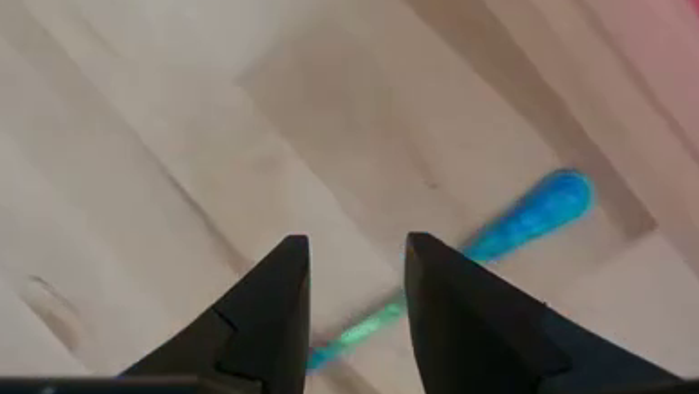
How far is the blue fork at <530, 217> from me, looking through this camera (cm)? It's 23.6 centimeters away.
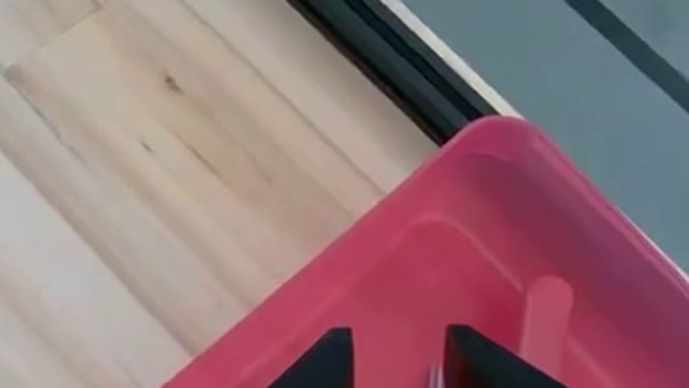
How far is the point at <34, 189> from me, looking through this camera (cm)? It's 22.4 centimeters away.
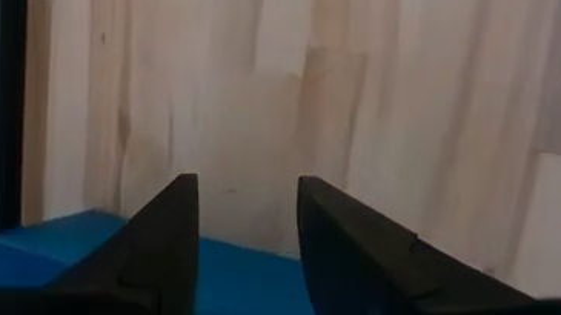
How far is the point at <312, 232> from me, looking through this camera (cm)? It's 9.7 centimeters away.
